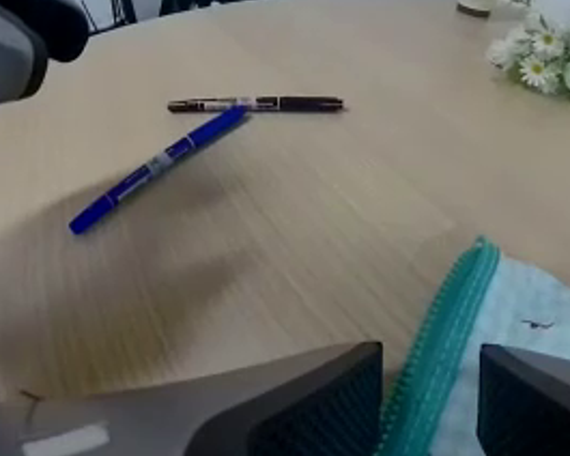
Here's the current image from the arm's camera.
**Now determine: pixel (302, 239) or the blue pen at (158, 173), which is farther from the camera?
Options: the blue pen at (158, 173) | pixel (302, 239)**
the blue pen at (158, 173)

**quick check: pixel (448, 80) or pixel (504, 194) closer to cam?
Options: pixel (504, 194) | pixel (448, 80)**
pixel (504, 194)

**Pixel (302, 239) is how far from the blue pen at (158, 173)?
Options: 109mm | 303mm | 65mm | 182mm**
109mm

